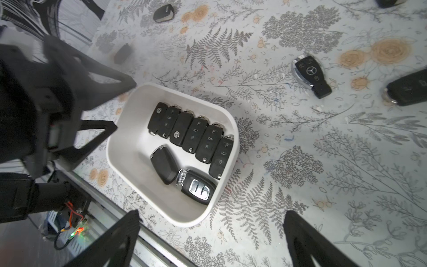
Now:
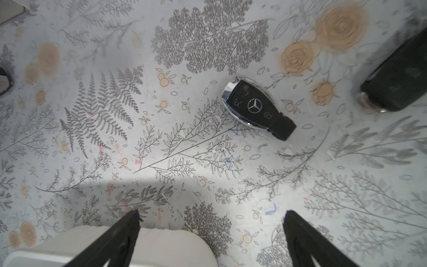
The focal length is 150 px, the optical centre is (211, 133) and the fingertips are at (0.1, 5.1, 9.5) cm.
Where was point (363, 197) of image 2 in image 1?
[357, 153]
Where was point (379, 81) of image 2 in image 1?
[398, 83]
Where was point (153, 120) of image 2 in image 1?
[242, 63]
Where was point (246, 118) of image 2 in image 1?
[302, 76]
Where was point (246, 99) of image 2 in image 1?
[307, 65]
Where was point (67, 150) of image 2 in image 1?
[182, 61]
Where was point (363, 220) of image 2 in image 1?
[350, 168]
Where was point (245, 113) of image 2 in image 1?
[303, 73]
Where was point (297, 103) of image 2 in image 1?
[338, 83]
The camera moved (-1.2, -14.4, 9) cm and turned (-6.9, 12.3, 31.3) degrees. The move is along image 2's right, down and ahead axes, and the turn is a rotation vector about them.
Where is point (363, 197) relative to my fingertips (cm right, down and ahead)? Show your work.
Match in image 1: (357, 153)
Lens distortion: small
Without the rotation = (357, 153) rotated by (6.9, -12.3, -31.3) degrees = (294, 74)
Parallax in y = 74 - 197 = -123 px
Pixels from centre = 74 - 133 = -59 px
Depth = (focal length × move down - pixels from centre × move ahead) / parallax = (150 × (-14.4) - (-59) × 9) / (-123) = (-2160 - (-531)) / (-123) = -1629 / (-123) = 13.2 cm
Right of the camera ≈ 13.5 cm
Down from the camera ≈ 5.3 cm
Offset = (right, down, depth) - fingertips = (13.5, 5.3, 13.2) - (0.1, 5.1, 9.5) = (13.4, 0.2, 3.7) cm
Between the fingers? no
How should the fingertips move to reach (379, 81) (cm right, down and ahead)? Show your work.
Match in image 1: (398, 83)
Lens distortion: small
Without the rotation = (398, 83) rotated by (6.9, -12.3, -31.3) degrees = (296, 0)
Parallax in x = 296 - 379 = -83 px
Pixels from centre = 296 - 211 = 85 px
Depth = (focal length × move right - pixels from centre × move ahead) / parallax = (150 × (-1.2) - 85 × 9) / (-83) = (-180 - 765) / (-83) = -945 / (-83) = 11.4 cm
Right of the camera ≈ 12.9 cm
Down from the camera ≈ -3.7 cm
Offset = (right, down, depth) - fingertips = (12.9, -3.7, 11.4) - (0.1, 5.1, 9.5) = (12.8, -8.8, 1.9) cm
Between the fingers? no
